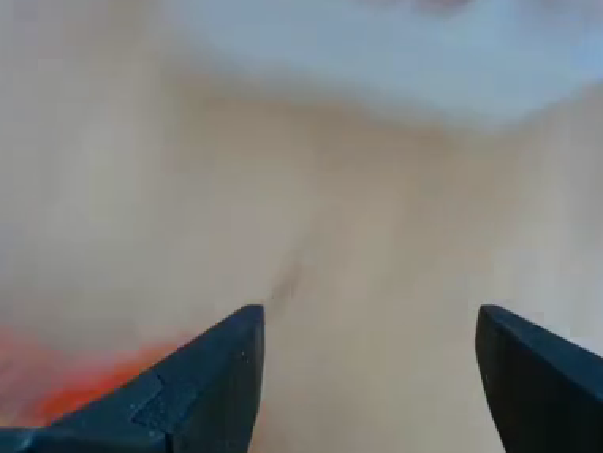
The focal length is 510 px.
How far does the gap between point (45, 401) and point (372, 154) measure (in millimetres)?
164

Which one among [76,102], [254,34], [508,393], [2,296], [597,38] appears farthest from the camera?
[597,38]

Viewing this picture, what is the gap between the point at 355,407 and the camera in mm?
207

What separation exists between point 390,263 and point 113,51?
147mm

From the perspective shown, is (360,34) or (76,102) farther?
(360,34)

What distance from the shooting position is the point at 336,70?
240 millimetres

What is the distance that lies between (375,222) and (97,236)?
115mm

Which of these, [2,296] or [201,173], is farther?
[201,173]

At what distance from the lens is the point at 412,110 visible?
0.245 m

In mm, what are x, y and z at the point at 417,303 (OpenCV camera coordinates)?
(51, 34, 224)

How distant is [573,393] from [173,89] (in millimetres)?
193

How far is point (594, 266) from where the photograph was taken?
0.251 meters

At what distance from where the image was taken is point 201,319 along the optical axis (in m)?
0.200

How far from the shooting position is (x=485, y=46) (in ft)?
0.869

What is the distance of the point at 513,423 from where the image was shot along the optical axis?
0.284 ft

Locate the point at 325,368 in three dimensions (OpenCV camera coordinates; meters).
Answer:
(0.010, 0.058, 0.208)

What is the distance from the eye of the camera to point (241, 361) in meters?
0.085

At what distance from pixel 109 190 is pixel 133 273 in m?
0.034

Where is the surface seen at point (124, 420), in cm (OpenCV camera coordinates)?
(-2.1, 2.3, 6.1)

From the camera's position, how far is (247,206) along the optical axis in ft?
0.705

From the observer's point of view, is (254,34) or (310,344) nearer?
(310,344)

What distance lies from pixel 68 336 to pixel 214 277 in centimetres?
5.6

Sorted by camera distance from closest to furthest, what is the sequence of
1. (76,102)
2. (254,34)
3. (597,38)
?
(76,102) → (254,34) → (597,38)
